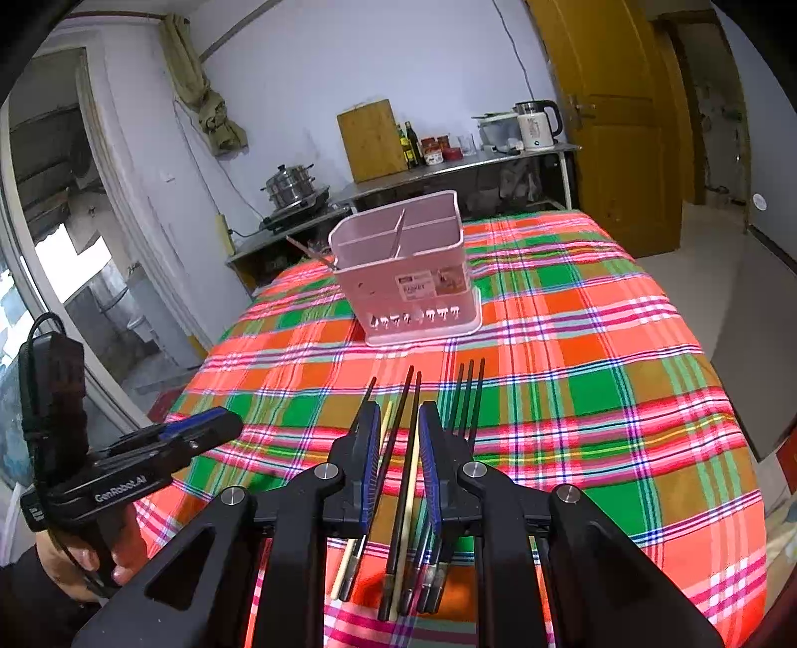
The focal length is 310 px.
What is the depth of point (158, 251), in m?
1.067
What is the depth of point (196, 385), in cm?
45.5
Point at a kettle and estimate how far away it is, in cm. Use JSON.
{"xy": [538, 136], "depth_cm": 102.4}
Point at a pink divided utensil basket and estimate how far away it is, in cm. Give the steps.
Pixel: (416, 291)
Edge pixels: (342, 289), (467, 260)
Size in pixels = √((467 - 342)² + (289 - 260)²) = 128 px
Real size ≈ 14.0 cm
Distance = focal length · real size / size in pixels = 310 · 14.0 / 128 = 33.9 cm
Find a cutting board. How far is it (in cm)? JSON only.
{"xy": [369, 133], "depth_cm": 141.8}
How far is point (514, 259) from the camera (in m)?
0.409
